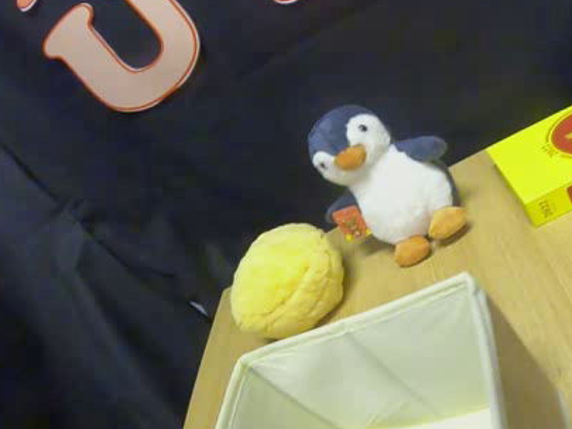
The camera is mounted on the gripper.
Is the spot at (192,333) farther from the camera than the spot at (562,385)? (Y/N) Y
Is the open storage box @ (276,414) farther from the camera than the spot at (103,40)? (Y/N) N
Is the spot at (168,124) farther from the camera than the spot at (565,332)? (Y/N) Y
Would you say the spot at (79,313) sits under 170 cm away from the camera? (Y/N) Y
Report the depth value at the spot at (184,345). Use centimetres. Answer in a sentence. Seen from the camera, the spot at (184,345) lies at a depth of 107.1 cm.
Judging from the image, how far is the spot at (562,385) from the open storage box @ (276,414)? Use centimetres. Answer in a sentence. Taking depth into account, the spot at (562,385) and the open storage box @ (276,414) are 22.5 cm apart.
